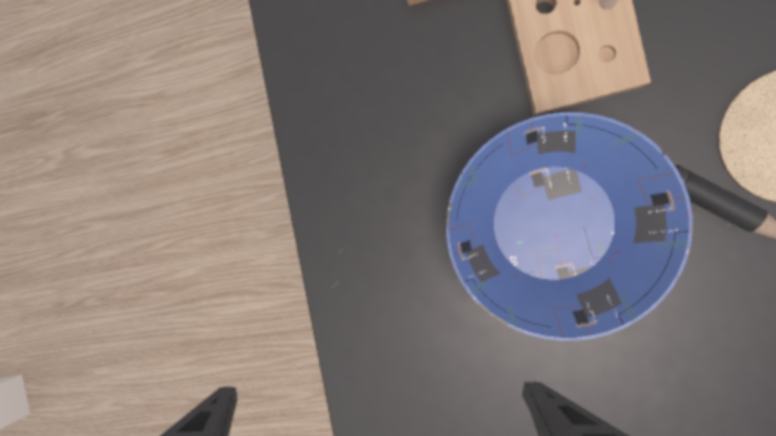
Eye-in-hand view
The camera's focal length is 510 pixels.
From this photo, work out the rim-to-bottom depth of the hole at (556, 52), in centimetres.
0.8
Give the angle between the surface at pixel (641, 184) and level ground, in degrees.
55
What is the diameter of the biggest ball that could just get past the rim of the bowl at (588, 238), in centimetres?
14.6
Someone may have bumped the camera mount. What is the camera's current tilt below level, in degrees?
80
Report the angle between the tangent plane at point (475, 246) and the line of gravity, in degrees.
35
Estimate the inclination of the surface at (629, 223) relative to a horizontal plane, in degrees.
54
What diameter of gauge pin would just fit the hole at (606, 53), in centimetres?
1.2
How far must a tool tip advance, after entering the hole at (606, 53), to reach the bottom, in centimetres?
0.6
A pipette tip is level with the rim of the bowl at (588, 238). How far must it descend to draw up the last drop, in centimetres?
4.5
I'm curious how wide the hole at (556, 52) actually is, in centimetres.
3.0
